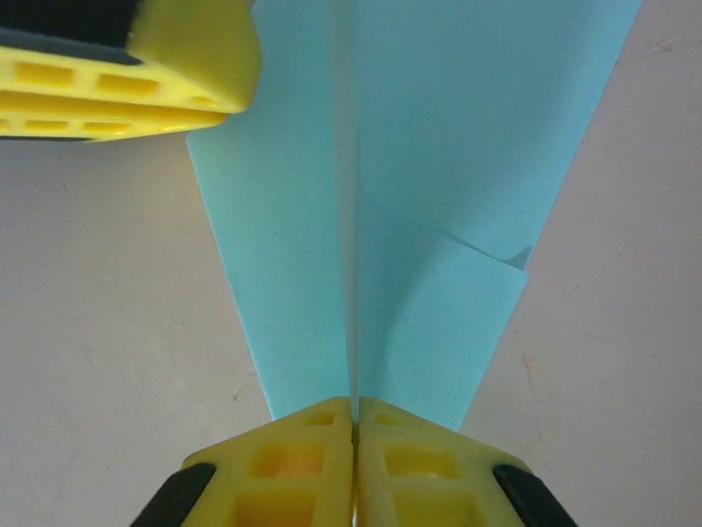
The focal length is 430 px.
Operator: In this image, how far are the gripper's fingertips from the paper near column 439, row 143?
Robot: 7 centimeters
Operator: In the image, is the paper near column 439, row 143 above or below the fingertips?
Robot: above
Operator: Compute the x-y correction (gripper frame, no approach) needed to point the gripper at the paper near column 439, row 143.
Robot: right: 2 centimeters / up: 5 centimeters
